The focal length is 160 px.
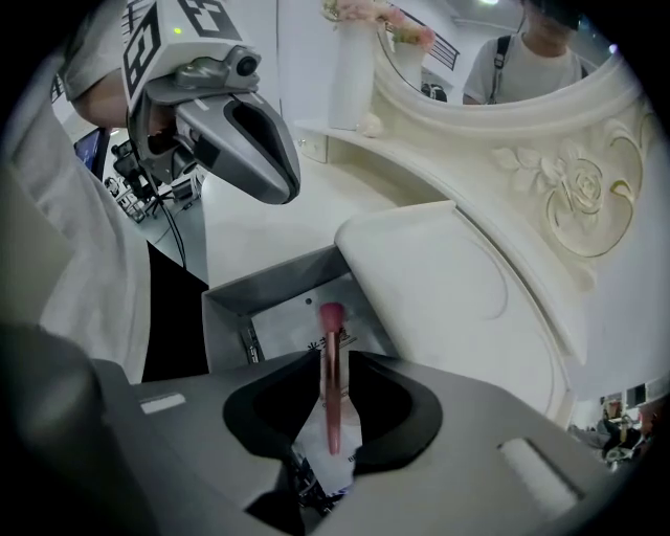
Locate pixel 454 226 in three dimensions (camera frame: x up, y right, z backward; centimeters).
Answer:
(4.3, 11.6, -12.7)

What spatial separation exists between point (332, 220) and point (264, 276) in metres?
0.157

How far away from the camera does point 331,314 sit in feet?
0.424

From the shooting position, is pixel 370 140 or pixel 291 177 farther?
pixel 370 140

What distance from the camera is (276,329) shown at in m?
0.131

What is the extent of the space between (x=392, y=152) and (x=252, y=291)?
26.3 centimetres

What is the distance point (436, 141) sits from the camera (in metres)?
0.204

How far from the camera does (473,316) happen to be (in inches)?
3.25

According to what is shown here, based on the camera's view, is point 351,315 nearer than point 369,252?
No

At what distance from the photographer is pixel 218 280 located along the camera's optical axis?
0.173m

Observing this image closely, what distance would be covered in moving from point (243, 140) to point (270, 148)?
3.7 centimetres

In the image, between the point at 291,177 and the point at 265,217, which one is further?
the point at 265,217

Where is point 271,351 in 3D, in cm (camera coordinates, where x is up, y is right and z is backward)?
(-6.9, -5.4, -12.2)

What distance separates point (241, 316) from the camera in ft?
0.438

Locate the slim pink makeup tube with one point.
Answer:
[331, 382]

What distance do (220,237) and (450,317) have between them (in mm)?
295

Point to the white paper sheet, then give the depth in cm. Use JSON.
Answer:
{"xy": [282, 325], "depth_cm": 13.3}

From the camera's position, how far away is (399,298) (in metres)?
0.089

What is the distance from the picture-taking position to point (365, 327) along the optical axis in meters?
0.130
